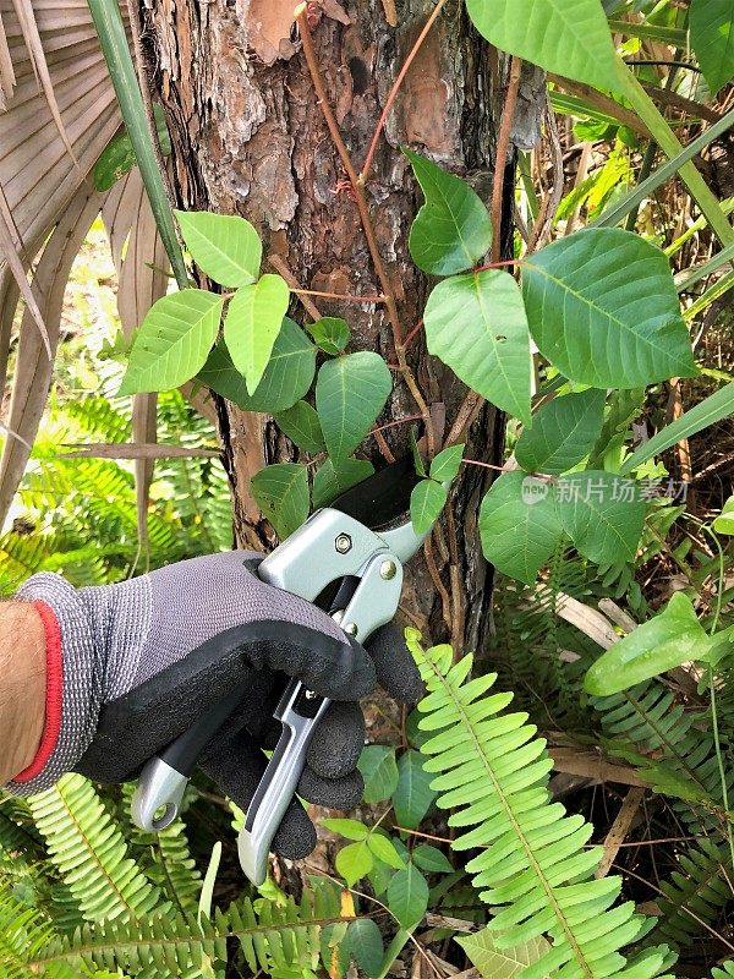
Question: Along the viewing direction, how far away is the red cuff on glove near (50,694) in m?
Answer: 0.524

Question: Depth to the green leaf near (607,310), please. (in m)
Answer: 0.454

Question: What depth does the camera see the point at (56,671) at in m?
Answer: 0.526

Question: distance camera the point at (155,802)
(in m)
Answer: 0.522

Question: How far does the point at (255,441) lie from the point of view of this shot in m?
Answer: 0.595

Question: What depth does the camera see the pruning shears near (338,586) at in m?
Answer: 0.560

